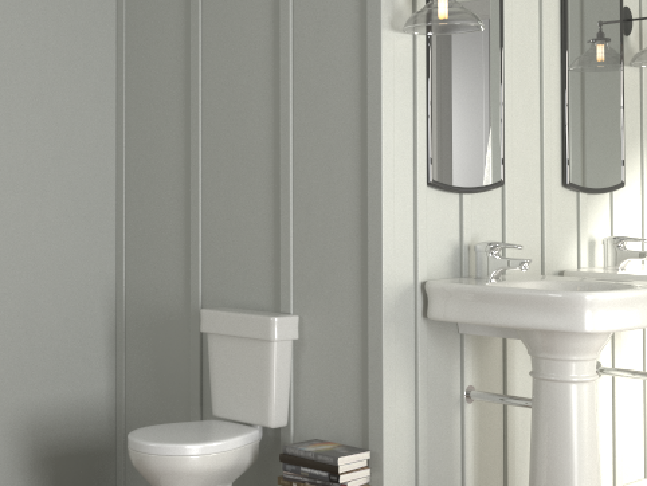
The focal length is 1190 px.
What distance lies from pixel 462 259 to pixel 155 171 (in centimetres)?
109

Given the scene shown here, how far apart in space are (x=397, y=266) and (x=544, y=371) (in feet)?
1.66

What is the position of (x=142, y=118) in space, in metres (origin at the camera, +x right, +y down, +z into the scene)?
(-0.64, -0.44, 4.19)

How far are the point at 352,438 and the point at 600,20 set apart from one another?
186cm

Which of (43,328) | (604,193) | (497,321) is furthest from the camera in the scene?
(604,193)

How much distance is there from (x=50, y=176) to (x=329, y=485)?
1427 mm

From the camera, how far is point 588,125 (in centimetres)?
444

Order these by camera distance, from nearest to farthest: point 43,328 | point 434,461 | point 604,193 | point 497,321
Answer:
point 497,321
point 434,461
point 43,328
point 604,193

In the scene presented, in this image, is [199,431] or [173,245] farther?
[173,245]

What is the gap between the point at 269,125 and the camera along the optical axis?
12.5 ft

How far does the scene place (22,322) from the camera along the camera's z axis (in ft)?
13.0

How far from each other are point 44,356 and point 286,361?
35.4 inches

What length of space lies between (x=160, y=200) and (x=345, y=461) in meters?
1.19

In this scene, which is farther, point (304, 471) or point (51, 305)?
point (51, 305)

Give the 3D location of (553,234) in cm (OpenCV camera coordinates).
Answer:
(77, -4, 430)

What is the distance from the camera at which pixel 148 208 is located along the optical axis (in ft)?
13.7

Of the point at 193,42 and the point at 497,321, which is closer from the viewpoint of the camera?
the point at 497,321

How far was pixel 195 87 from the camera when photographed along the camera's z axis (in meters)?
4.00

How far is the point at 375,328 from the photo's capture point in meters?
3.57

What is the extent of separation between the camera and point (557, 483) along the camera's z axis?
363 cm

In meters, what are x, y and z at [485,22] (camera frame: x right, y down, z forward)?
(0.51, -0.71, 3.92)

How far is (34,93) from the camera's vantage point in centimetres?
397

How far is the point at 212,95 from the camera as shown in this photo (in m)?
3.97
